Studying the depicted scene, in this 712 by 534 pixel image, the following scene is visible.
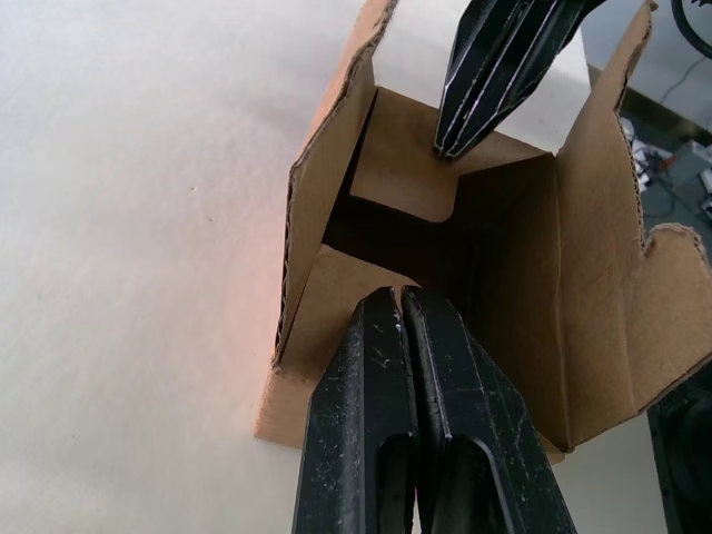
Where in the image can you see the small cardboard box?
(579, 288)

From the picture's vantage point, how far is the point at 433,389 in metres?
0.06
